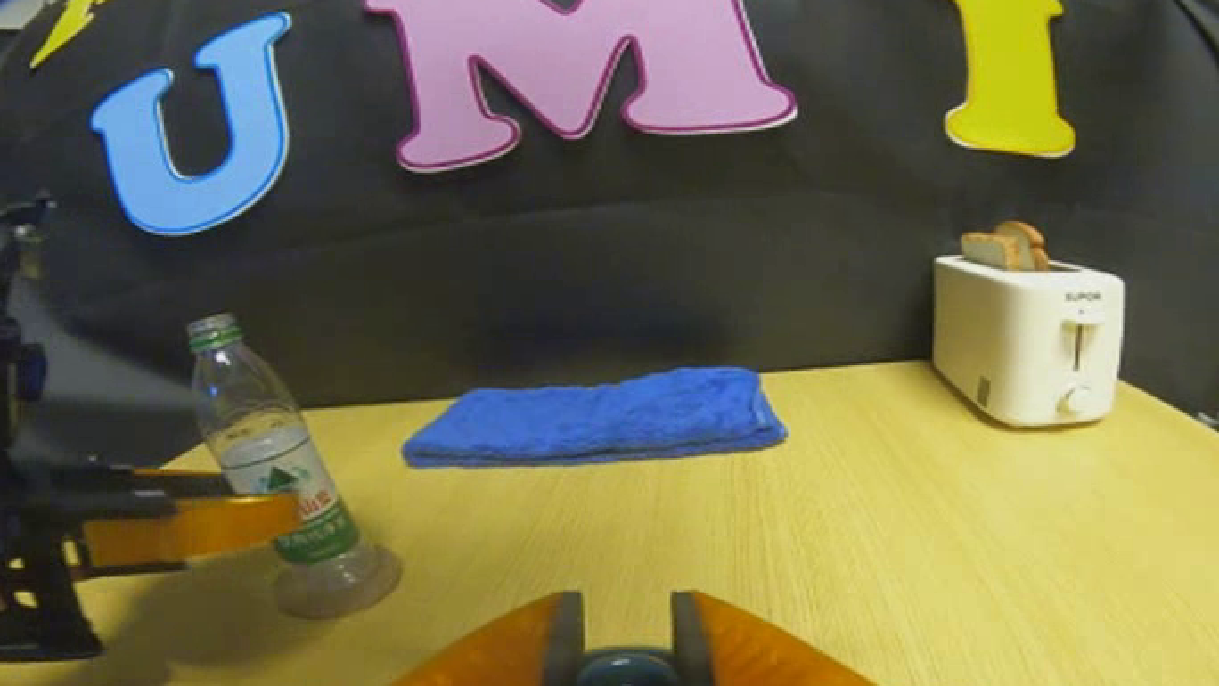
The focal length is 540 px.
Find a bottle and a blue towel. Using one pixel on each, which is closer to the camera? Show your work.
Bottle: pixel (339, 572), depth ~ 29.6 cm
Blue towel: pixel (679, 412), depth ~ 48.5 cm
Depths: 29.6 < 48.5
Answer: bottle
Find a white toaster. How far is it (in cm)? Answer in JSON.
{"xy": [1027, 323], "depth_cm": 33.1}
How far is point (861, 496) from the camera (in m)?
0.35
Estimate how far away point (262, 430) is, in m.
0.24
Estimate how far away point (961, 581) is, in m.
0.25
